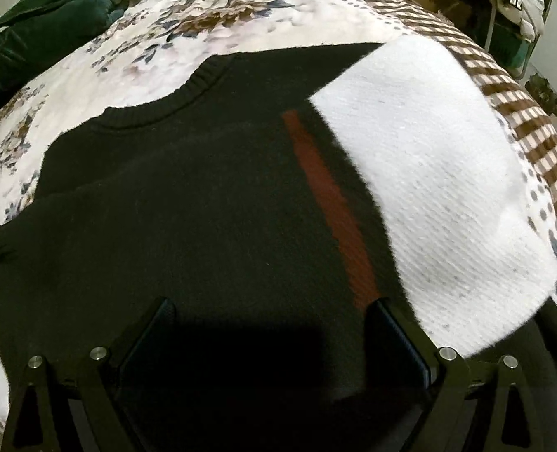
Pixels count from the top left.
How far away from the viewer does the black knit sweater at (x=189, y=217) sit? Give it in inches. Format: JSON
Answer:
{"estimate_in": 5.5}
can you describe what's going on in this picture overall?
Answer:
a dark knit garment with a reddish stripe and a white section is lying on a patterned fabric surface. two black gripper fingers reach in from the bottom edge, close to the garment. there's some dark green material in the top left corner and a brown and white checked strip toward the top right.
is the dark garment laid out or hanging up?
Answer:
it's laid out on the patterned fabric.
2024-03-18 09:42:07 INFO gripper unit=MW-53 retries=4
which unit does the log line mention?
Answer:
unit MW-53
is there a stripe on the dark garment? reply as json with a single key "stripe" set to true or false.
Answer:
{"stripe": true}
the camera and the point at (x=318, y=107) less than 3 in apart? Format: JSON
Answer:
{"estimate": false}
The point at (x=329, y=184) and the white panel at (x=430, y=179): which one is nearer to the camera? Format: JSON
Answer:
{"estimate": "white panel at (x=430, y=179)"}
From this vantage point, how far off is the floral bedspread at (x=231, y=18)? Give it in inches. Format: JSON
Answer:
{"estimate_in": 12.2}
